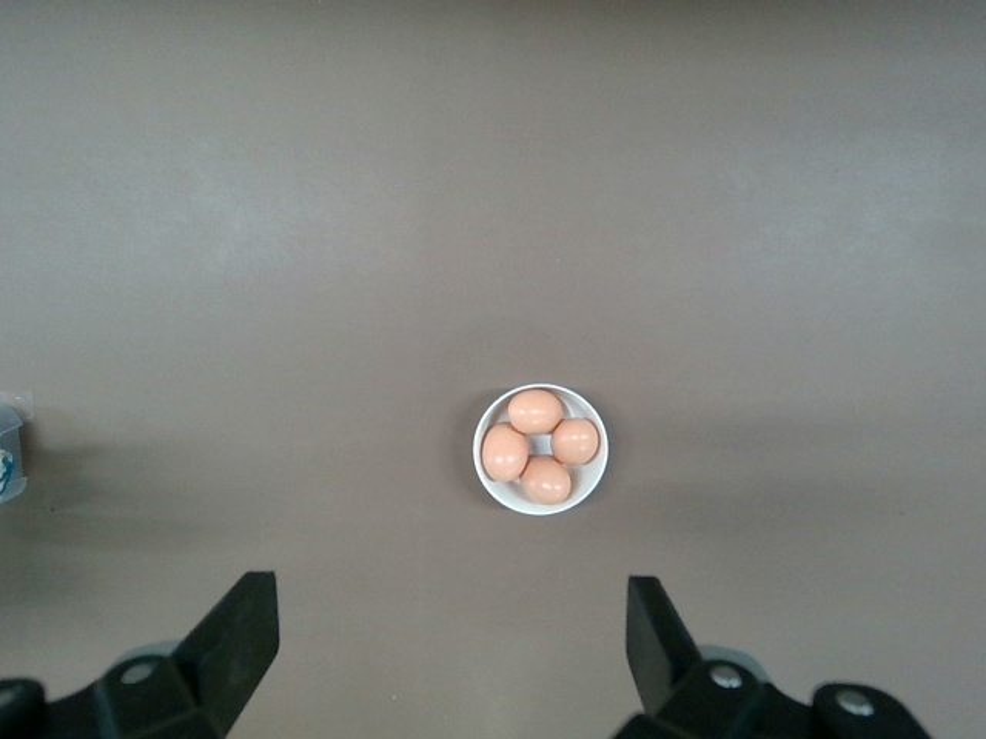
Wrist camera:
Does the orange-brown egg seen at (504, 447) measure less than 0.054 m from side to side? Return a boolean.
True
